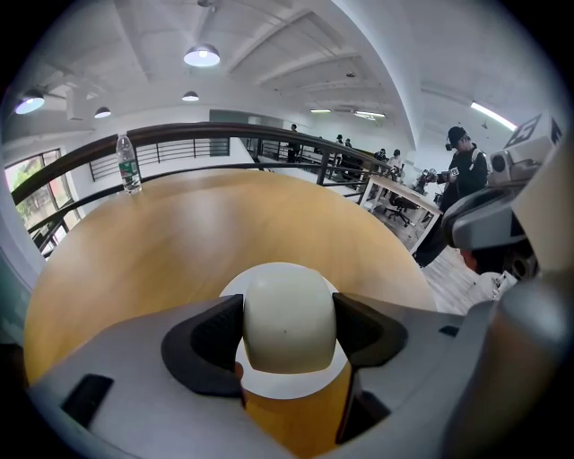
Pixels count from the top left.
From the camera's viewpoint, the closer of pixel 371,180 and pixel 327,200 is pixel 327,200.
In the comparison between pixel 276,216 and pixel 256,107, the closer to the camera is pixel 276,216.
A string stretched from pixel 300,289 to pixel 327,200 would measure 42.4 cm.
The picture puts pixel 187,125 at a depth of 44.6 cm.
Of pixel 300,289 and pixel 331,126, the more distant from the viewpoint is pixel 331,126.
The estimated distance from pixel 187,125 to pixel 371,180 is 190.9 cm.
Pixel 276,216 and pixel 331,126 sit about 733.5 cm from each other.
